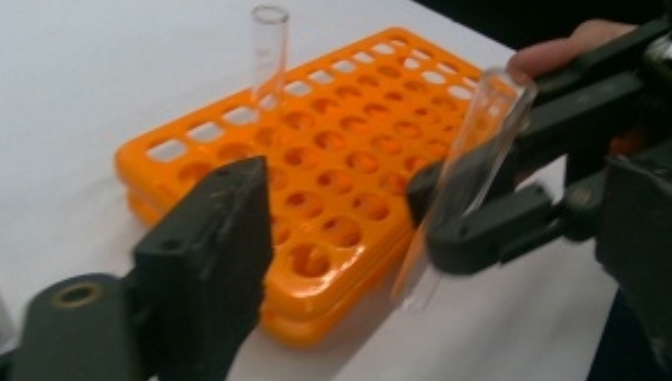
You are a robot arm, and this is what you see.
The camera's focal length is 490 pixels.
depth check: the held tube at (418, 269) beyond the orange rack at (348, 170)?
no

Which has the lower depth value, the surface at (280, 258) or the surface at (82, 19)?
the surface at (280, 258)

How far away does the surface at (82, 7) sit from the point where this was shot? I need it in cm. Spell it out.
forty-one centimetres

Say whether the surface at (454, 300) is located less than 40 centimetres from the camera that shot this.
yes

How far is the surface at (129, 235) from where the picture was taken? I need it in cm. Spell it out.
twenty-six centimetres

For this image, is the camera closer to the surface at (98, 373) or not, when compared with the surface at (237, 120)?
yes

